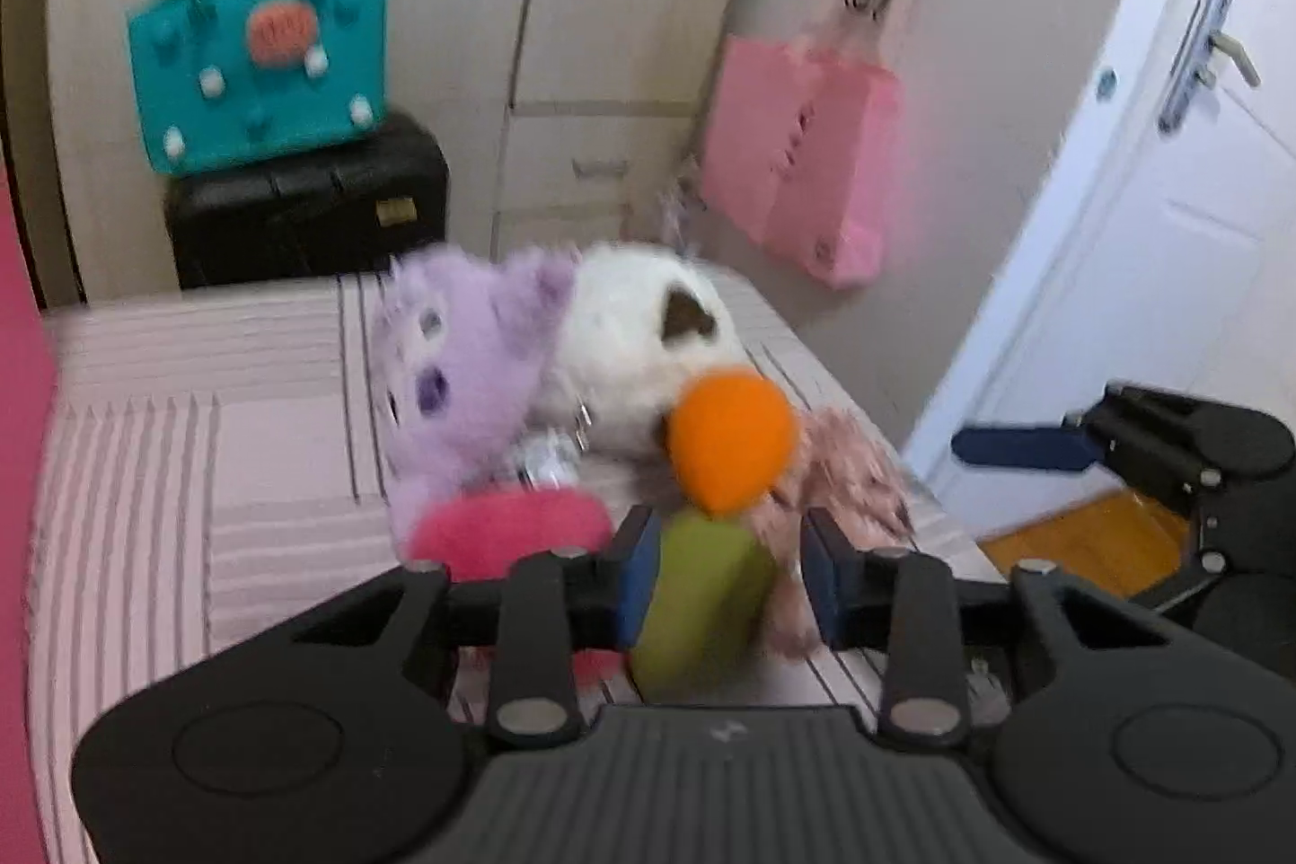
Q1. With the orange sponge at (730, 426) as the reference, is the purple plush at (466, 333) to its left or right in the image?
A1. Left

Q2. Compared with the green egg-shaped sponge at (716, 572), is the purple plush at (466, 333) further right or left in the photo?
A2. Left

Q3. From the white plush at (616, 365) to the green egg-shaped sponge at (716, 572): what is the 3D move in camera-relative left/right, up/down and forward/back? (Unit: inches)
A3. 1.2 inches right, then 2.2 inches down, then 1.3 inches back

